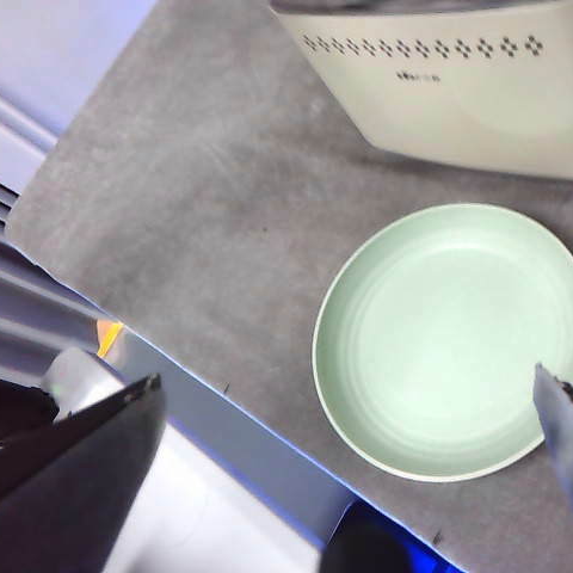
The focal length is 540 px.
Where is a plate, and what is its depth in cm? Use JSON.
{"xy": [358, 267], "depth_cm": 43.1}
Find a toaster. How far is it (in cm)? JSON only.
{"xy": [501, 84], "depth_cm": 31.3}
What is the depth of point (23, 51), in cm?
118.4
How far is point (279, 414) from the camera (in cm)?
43.5
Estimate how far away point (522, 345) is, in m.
0.365
